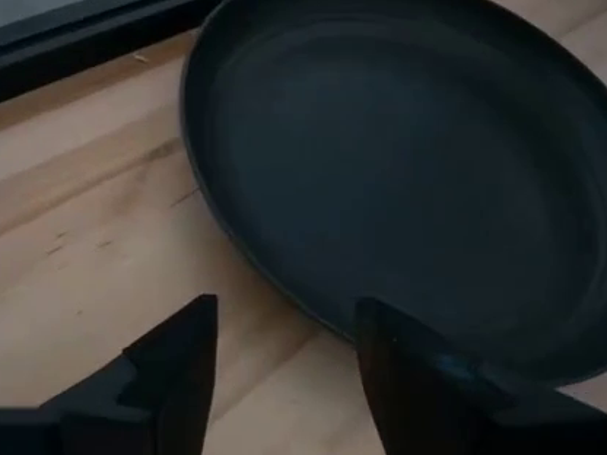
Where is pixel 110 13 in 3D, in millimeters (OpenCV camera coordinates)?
(-102, -113, 241)

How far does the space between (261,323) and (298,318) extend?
1.6 cm

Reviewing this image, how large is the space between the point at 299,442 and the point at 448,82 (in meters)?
0.228

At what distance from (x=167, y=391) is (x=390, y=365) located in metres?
0.043

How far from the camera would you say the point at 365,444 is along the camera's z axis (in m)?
0.181

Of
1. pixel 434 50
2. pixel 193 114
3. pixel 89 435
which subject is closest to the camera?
pixel 89 435

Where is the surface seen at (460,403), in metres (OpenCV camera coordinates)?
(0.021, 0.024, 0.066)

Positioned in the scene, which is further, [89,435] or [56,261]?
[56,261]

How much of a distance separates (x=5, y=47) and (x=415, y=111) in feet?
0.709

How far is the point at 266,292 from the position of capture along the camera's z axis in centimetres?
20.1

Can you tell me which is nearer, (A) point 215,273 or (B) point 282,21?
(A) point 215,273

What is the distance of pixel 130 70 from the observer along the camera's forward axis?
241 millimetres

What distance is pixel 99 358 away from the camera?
0.167 m

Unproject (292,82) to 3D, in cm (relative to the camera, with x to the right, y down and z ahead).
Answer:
(-0.7, -7.9, 26.0)

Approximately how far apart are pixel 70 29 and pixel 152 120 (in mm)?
64

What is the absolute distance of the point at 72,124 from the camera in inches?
8.42

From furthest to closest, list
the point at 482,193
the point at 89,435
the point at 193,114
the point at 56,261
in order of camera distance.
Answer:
the point at 482,193
the point at 193,114
the point at 56,261
the point at 89,435

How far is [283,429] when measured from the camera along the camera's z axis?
0.574 ft

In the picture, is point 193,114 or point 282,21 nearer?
point 193,114

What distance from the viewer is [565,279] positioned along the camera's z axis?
0.795 ft

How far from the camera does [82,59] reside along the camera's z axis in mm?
234

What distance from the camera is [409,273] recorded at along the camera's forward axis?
22.2 cm
